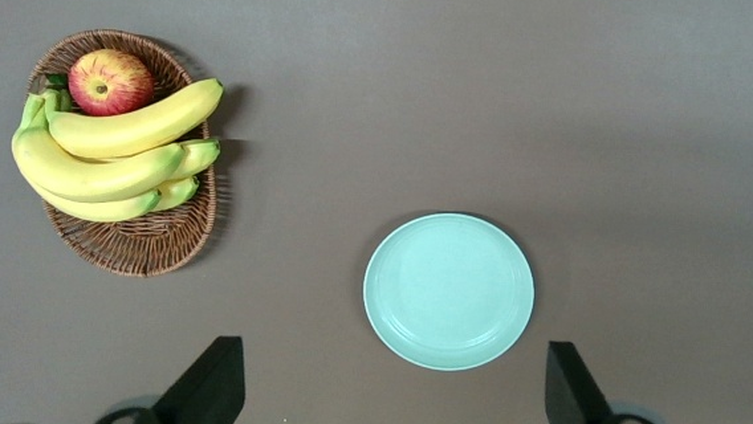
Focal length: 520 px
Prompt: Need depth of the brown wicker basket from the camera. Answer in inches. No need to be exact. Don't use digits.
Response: twenty-four inches

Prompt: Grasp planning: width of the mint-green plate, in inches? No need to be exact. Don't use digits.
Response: eight inches

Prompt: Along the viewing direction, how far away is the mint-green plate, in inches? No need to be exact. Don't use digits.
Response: twenty-four inches

